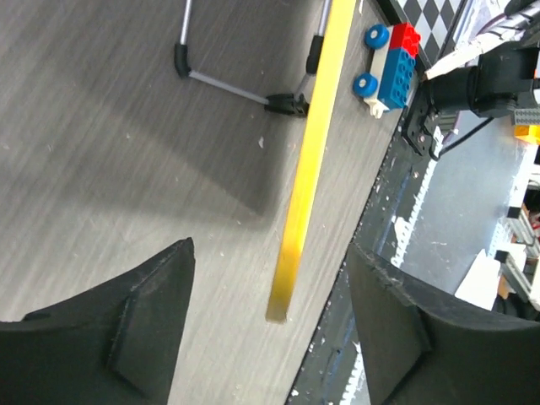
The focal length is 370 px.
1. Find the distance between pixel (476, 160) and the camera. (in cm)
70.6
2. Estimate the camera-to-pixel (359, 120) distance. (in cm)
46.4
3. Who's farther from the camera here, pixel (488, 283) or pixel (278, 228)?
pixel (488, 283)
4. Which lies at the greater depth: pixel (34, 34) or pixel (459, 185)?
pixel (459, 185)
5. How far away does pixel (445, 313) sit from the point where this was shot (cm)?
7.4
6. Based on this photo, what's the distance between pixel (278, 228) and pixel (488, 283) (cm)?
62.6
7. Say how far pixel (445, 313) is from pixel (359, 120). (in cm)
41.8
